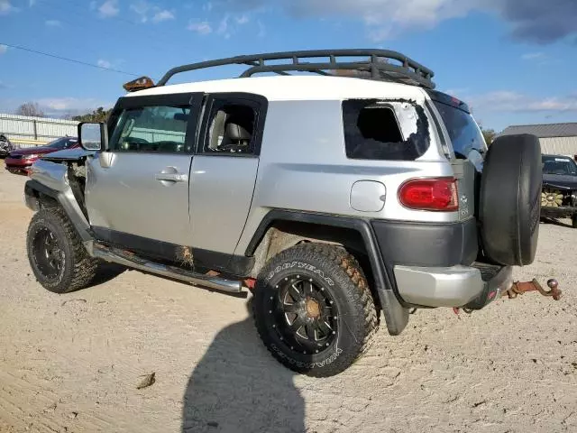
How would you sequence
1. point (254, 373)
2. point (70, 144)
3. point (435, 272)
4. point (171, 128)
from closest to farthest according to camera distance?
point (435, 272)
point (254, 373)
point (171, 128)
point (70, 144)

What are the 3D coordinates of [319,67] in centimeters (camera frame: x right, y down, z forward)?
(24, -114, 350)

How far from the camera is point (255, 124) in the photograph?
3.42 m

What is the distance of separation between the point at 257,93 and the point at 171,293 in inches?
96.1

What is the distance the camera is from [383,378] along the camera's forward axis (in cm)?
328

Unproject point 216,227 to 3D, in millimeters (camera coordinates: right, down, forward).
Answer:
(-552, 87, 3541)

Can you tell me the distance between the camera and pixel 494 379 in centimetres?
328

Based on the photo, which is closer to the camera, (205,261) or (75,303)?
(205,261)

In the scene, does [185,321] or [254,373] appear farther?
[185,321]

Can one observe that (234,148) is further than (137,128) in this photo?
No

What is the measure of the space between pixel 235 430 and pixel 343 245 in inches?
55.4

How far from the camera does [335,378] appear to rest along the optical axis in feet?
10.7

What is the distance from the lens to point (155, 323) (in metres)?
4.11

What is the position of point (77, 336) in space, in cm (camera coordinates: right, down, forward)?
(-175, 99, 379)

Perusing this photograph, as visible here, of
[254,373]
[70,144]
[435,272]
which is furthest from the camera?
[70,144]

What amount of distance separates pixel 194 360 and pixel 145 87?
2.65m

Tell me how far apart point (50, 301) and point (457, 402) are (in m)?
3.81

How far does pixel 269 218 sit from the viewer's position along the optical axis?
3244mm

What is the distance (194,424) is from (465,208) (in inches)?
82.7

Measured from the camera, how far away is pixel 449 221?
274 centimetres

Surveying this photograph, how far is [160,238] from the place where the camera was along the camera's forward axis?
13.0 ft

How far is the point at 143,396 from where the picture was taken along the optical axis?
298 cm

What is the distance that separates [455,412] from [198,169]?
8.12 ft
